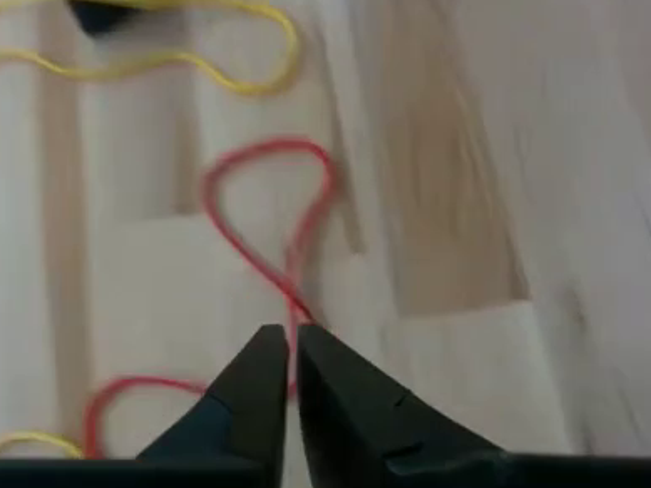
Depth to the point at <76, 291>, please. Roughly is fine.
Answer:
169 millimetres
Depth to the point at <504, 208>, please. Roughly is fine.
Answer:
173 millimetres
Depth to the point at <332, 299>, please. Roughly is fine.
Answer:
166 millimetres
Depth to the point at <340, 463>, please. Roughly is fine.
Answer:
75 millimetres
